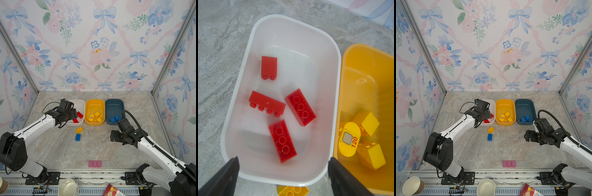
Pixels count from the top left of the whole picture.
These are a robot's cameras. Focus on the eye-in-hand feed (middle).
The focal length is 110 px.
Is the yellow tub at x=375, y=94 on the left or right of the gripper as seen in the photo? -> right
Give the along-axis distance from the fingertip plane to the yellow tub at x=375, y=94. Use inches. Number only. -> 8
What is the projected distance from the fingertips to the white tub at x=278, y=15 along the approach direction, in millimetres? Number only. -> 169
